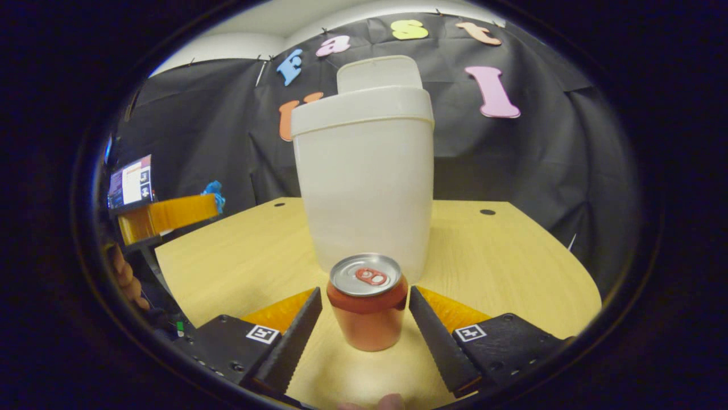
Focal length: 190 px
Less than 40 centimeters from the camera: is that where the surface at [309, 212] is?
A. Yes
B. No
A
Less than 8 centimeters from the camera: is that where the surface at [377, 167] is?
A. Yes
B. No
B
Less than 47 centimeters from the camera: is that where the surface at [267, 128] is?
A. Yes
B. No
B
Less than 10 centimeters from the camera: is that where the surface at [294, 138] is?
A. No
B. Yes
A
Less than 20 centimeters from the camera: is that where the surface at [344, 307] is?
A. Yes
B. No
A
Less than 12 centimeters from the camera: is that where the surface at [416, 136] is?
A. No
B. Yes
A
